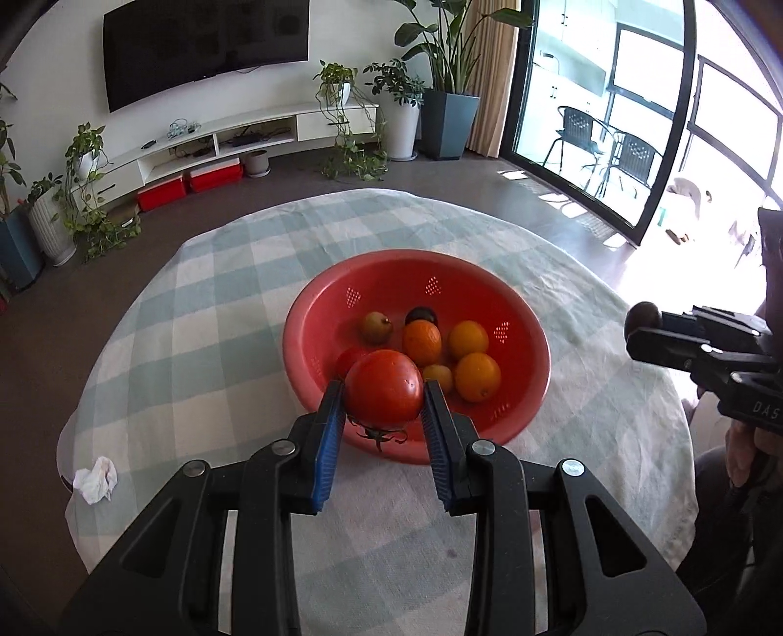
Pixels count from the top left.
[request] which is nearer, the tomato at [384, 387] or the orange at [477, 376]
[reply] the tomato
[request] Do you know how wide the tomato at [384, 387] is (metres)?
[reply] 0.029 metres
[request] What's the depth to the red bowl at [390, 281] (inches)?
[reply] 11.1 inches
